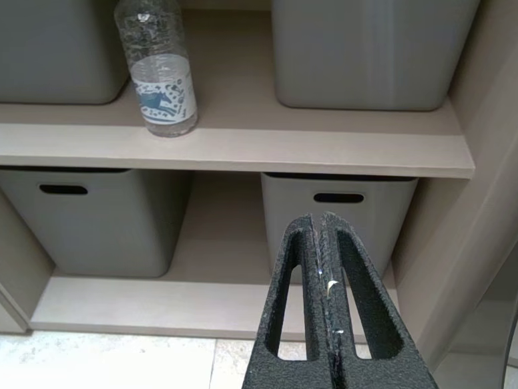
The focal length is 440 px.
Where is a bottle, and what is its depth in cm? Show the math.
Location: (163, 105)
Opposite edges: (130, 71), (188, 61)
Apparent size = sqrt((188 - 130)**2 + (71 - 61)**2) = 59 px
Real size ~ 6.7 cm
Distance = focal length * real size / apparent size = 440 * 6.7 / 59 = 50.0 cm
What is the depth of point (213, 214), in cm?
103.9
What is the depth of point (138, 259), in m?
0.867
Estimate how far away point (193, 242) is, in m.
0.986
